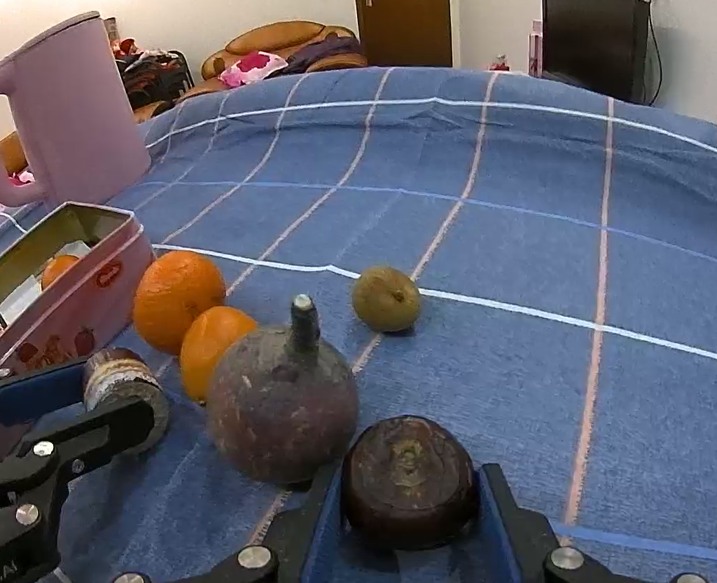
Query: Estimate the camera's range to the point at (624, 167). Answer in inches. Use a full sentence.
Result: The point at (624, 167) is at a depth of 9.2 in.
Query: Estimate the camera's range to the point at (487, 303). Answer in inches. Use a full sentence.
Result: The point at (487, 303) is at a depth of 7.3 in.
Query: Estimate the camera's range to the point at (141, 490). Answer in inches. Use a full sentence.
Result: The point at (141, 490) is at a depth of 5.3 in.
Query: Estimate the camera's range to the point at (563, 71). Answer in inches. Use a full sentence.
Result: The point at (563, 71) is at a depth of 62.0 in.
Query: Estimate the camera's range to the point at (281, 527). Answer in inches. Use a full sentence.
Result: The point at (281, 527) is at a depth of 3.3 in.
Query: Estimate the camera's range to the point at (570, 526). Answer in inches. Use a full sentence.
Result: The point at (570, 526) is at a depth of 4.0 in.
